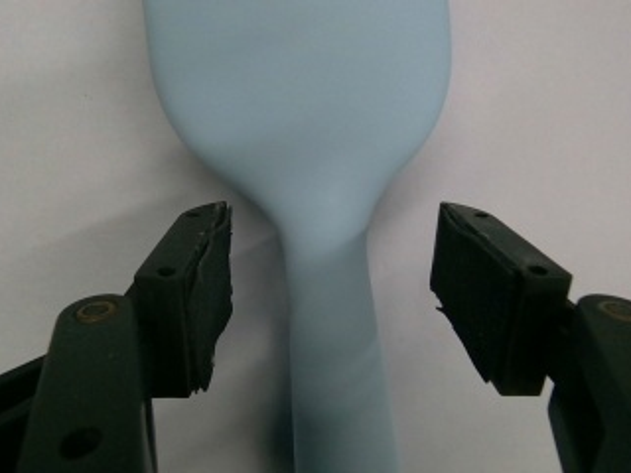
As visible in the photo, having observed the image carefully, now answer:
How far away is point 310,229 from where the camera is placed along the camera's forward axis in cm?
10.1

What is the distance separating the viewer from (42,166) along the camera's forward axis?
0.119 m

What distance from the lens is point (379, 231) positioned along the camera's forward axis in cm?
13.5

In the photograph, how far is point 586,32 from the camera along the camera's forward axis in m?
0.148

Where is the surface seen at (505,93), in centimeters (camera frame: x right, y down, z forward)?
(6.3, -4.7, 14.3)

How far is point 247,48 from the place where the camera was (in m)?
0.094

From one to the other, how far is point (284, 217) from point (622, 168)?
0.125m

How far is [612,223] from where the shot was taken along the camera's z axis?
0.149 m

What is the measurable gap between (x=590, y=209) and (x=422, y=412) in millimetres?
89

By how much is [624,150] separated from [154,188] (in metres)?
0.157

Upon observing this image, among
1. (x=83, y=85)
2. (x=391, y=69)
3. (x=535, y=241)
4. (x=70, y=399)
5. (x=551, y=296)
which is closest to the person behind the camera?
(x=70, y=399)

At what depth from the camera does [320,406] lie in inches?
4.00

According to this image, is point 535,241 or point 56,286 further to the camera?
point 535,241

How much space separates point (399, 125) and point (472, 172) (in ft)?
0.161

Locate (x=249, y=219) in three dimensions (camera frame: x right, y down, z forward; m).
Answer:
(-0.020, -0.005, 0.128)

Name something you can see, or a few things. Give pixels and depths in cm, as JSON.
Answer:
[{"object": "hairbrush", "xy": [302, 101], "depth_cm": 9.7}]

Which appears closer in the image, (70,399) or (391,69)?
(70,399)

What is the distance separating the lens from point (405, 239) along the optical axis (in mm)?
136
